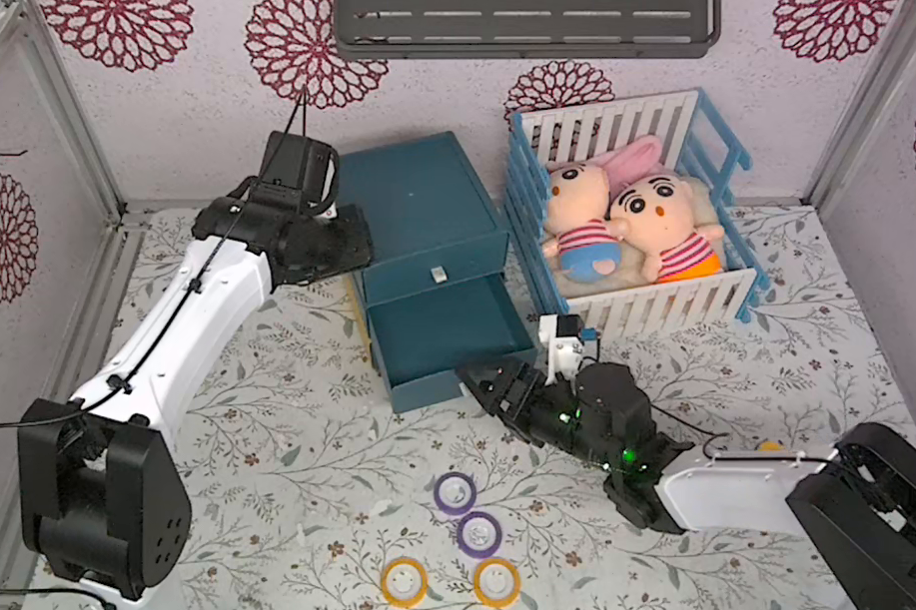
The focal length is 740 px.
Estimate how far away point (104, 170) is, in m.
1.21
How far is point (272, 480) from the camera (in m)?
0.94
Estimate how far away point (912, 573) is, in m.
0.46
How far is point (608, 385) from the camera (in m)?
0.71
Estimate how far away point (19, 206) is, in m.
1.02
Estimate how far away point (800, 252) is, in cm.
118.5
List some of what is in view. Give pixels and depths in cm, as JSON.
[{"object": "plush doll blue striped shirt", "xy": [591, 254], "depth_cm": 103.8}, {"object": "plush doll orange striped shirt", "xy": [656, 215], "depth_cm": 102.0}]
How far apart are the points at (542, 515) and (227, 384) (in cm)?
45.7
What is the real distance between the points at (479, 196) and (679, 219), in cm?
29.3
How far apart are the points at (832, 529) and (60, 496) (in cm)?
50.3
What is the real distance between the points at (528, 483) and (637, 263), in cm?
35.6
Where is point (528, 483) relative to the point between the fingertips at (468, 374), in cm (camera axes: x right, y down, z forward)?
7.8, 14.3, 5.4
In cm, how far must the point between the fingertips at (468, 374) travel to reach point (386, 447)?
17.3
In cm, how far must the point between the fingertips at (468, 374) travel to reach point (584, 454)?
17.5
